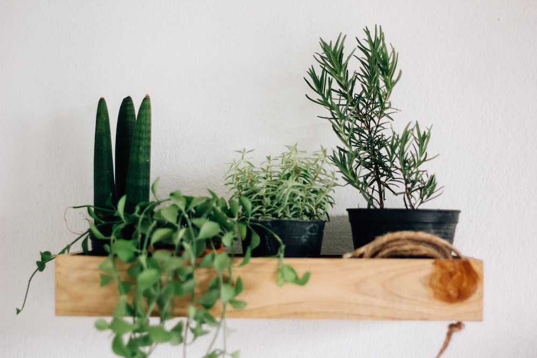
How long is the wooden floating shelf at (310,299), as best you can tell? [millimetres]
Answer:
around 433 mm
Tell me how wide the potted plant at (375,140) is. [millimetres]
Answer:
around 123 mm
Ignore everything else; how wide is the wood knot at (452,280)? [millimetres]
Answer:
around 50 mm
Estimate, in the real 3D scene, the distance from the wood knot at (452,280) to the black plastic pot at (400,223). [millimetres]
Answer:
around 79 mm
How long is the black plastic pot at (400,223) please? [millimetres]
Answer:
around 117 mm
